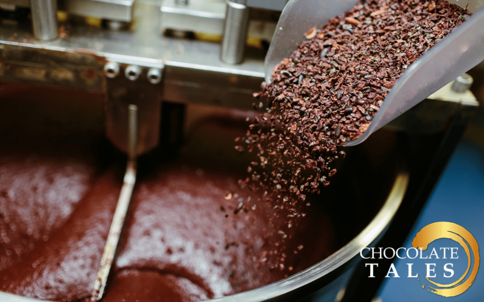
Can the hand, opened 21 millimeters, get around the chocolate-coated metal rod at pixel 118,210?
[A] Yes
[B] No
[A] Yes
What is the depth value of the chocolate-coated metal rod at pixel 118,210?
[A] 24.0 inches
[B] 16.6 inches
[B] 16.6 inches
